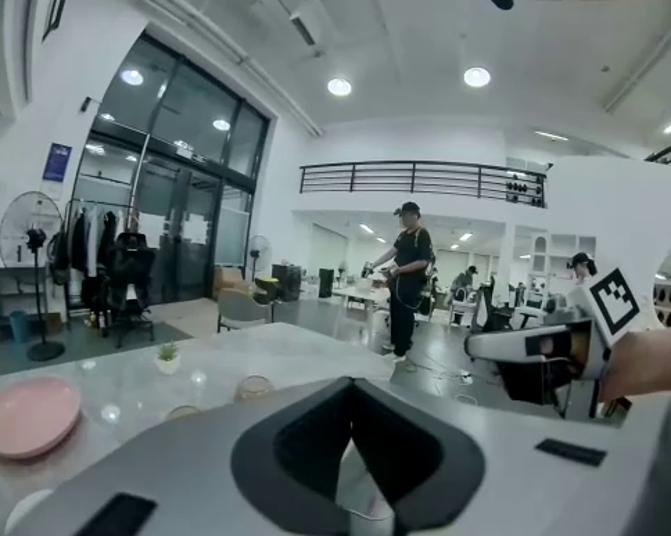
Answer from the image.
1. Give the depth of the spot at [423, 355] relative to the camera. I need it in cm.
approx. 249.8 centimetres
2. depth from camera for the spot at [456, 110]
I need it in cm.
approx. 370.8 centimetres
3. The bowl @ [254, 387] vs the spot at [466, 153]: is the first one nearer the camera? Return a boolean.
true
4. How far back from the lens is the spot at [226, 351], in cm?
approx. 65.4 centimetres
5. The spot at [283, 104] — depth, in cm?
approx. 446.4 centimetres
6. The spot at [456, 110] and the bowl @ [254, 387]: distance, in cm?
approx. 589.0 centimetres
